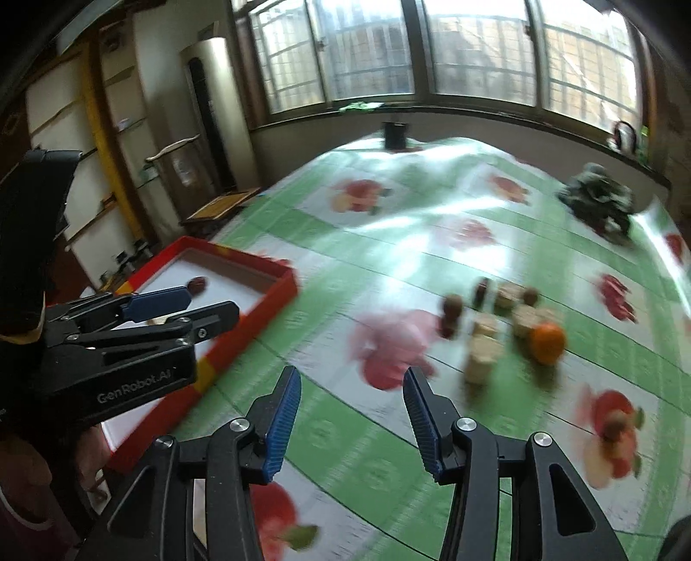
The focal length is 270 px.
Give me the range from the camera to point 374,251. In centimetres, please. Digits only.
31.8
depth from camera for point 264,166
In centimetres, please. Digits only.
183.3
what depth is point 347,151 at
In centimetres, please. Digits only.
49.1
